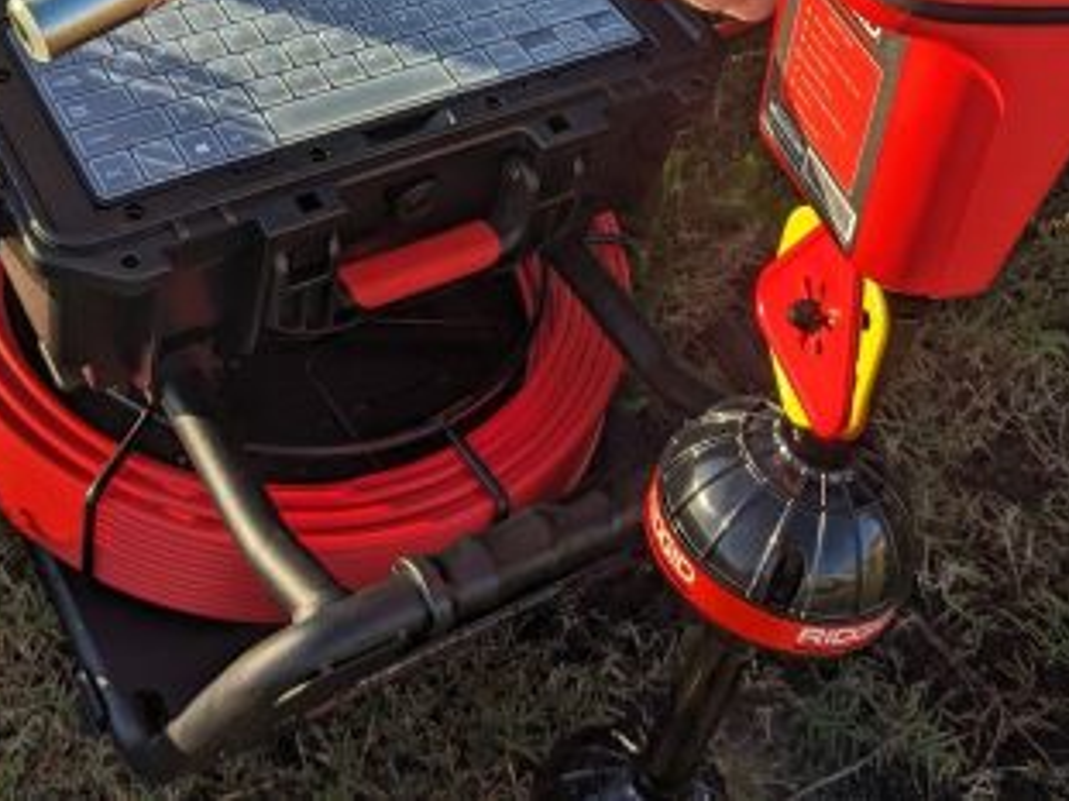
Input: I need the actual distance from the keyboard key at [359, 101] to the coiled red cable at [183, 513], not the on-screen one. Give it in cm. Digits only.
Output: 21
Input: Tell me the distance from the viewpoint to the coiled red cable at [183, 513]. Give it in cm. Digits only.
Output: 120
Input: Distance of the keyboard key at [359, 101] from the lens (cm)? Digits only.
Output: 118
